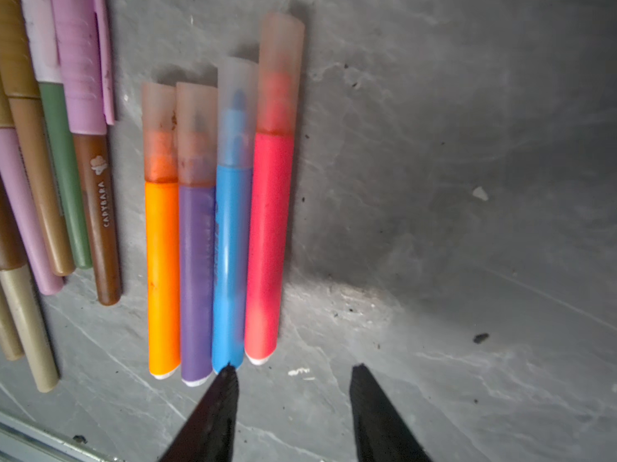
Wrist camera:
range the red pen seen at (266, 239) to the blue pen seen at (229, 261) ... 2.0 cm
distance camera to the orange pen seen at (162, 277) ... 12.5 cm
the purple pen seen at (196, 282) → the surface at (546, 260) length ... 14.3 cm
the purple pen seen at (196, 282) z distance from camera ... 12.4 cm
